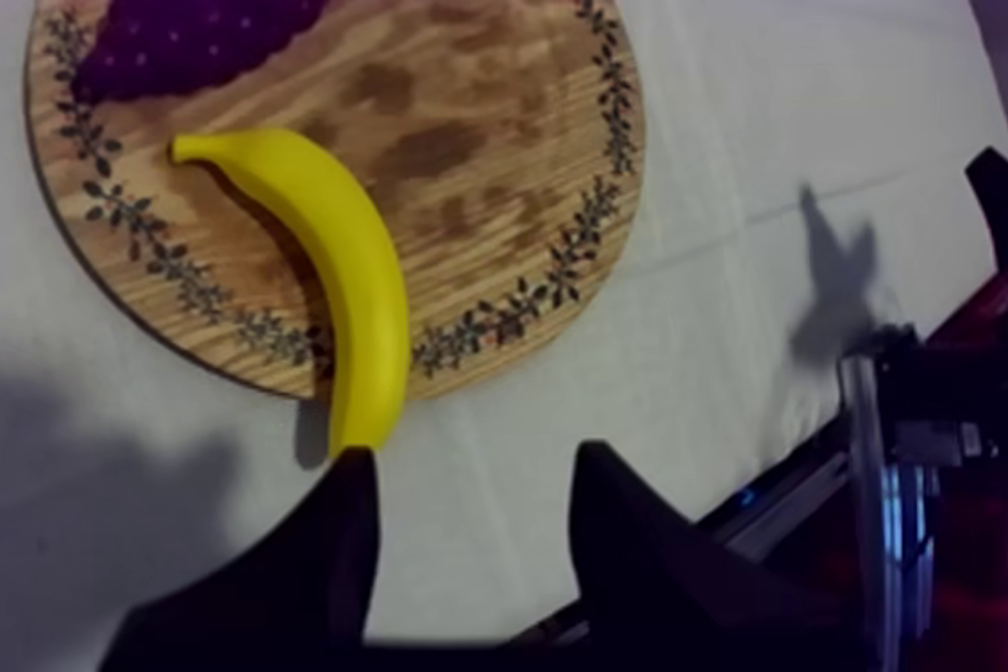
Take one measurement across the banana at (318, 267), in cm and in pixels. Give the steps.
True span ≈ 13.7 cm
Endpoints: (246, 130), (398, 416)
Apparent span = √((398 − 246)² + (416 − 130)²) = 324 px
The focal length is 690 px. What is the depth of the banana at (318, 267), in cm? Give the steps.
Distance from the camera = focal length × true span / apparent span = 690 × 13.7 / 324 = 29.2 cm
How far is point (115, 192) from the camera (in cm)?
25.7
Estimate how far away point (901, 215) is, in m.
0.579
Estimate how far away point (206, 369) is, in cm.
28.1
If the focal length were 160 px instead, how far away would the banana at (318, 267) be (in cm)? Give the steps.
Distance from the camera = focal length × true span / apparent span = 160 × 13.7 / 324 = 6.8 cm
